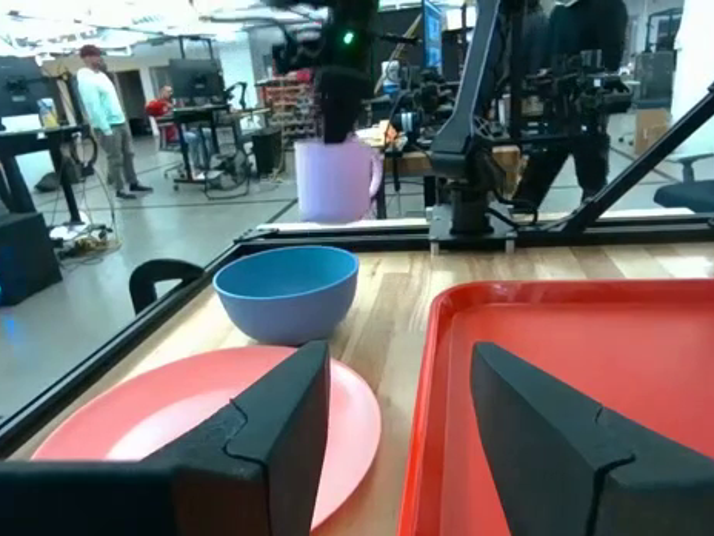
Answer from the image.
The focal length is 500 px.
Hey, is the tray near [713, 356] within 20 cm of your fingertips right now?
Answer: no
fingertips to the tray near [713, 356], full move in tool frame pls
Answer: right: 28.9 cm; down: 14.9 cm; forward: 27.9 cm
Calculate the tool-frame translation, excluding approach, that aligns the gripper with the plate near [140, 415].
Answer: left: 20.0 cm; down: 19.6 cm
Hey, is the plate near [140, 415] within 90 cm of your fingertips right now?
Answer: yes
